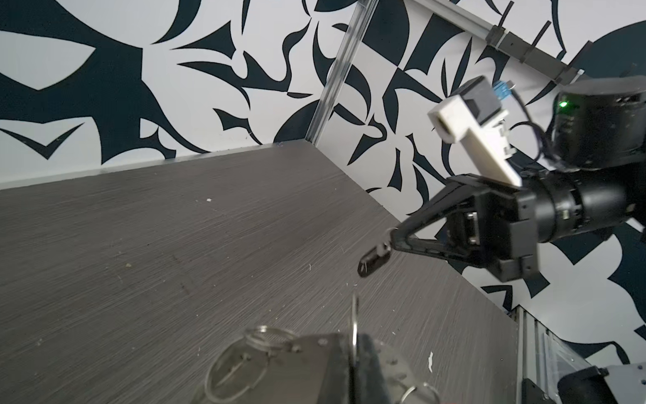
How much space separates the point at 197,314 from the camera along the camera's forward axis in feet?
1.215

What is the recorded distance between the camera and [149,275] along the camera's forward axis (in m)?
0.384

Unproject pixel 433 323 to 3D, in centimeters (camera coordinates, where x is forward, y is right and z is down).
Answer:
(51.4, 21.2, 21.4)

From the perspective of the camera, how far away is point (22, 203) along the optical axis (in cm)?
39.2

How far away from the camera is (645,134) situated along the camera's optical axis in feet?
0.623

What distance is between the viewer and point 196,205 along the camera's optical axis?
500mm

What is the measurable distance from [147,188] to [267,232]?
0.205 meters

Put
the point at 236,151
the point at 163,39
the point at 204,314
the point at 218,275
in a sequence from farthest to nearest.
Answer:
the point at 236,151, the point at 163,39, the point at 218,275, the point at 204,314

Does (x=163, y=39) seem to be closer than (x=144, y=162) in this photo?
Yes

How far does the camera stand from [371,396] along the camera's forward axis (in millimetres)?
67

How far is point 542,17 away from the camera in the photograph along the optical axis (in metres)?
0.506

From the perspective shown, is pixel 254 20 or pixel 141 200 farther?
pixel 254 20

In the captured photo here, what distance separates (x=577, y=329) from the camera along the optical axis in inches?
23.70

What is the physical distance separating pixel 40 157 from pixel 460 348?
0.725 meters

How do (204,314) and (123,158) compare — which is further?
(123,158)

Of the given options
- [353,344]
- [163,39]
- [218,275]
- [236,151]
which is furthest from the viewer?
[236,151]

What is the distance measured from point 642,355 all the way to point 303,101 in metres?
0.970

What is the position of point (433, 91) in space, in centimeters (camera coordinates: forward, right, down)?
(66.6, 27.8, -26.0)

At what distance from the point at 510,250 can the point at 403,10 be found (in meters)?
0.666

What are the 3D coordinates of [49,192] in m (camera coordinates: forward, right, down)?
(0.417, -0.368, -0.013)

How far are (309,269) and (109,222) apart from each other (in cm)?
29.4

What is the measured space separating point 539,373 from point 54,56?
919mm

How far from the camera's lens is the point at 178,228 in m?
0.451
